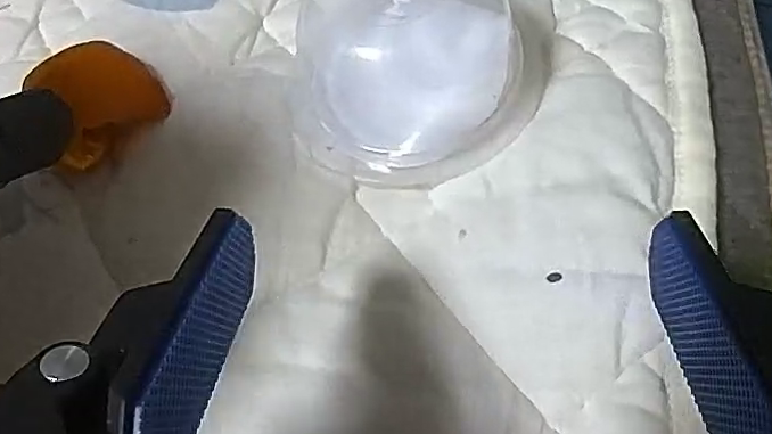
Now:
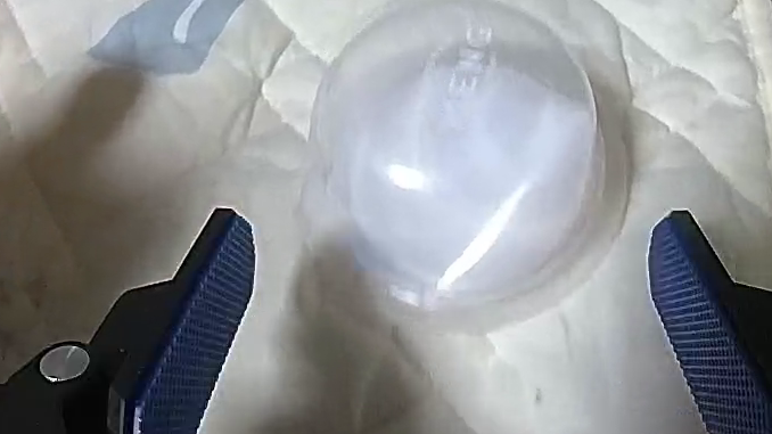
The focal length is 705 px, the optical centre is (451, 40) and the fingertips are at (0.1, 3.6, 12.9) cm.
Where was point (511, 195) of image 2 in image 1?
[448, 84]
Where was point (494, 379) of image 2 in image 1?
[430, 224]
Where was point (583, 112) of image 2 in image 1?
[503, 19]
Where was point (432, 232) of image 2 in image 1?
[386, 112]
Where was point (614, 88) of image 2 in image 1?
[540, 18]
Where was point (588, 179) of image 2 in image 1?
[508, 70]
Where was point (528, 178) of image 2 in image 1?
[461, 69]
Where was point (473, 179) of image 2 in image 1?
[418, 70]
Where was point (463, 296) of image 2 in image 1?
[408, 160]
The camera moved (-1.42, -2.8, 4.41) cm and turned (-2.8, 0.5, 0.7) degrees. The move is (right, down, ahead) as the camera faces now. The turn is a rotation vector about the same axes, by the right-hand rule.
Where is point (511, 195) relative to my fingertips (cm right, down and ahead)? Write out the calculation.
Same point in image 1: (448, 84)
Lens distortion: small
With the camera's turn undone = (448, 84) rotated by (2.8, -0.5, -0.7) degrees = (442, 50)
Disparity in y = 50 − 195 = -145 px
Pixels from centre = 50 − 40 = 10 px
Depth = (focal length × move down − pixels from centre × move ahead) ÷ disparity = (705 × (-2.8) − 10 × 4.41) ÷ (-145) = (-1974 − 44.1) ÷ (-145) = -2018.1 ÷ (-145) = 13.9 cm
Right of the camera = (x − centre x) × depth ÷ focal length = (511 − 451) × 13.9 ÷ 705 = 1.2 cm
Down from the camera = (y − centre y) × depth ÷ focal length = (195 − 40) × 13.9 ÷ 705 = 3.1 cm
Offset = (right, down, depth) − fingertips = (1.2, 3.1, 13.9) − (0.1, 3.6, 12.9) = (1.1, -0.5, 1.0) cm
Between the fingers? maybe
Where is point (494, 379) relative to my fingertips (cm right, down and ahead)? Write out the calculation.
Same point in image 1: (430, 224)
Lens distortion: too large to triangulate
Depth ≈ 12.0 cm
Right of the camera ≈ 0.8 cm
Down from the camera ≈ 6.3 cm
Offset = (right, down, depth) − fingertips = (0.8, 6.3, 12.0) − (0.1, 3.6, 12.9) = (0.7, 2.7, -0.9) cm
Between the fingers? no
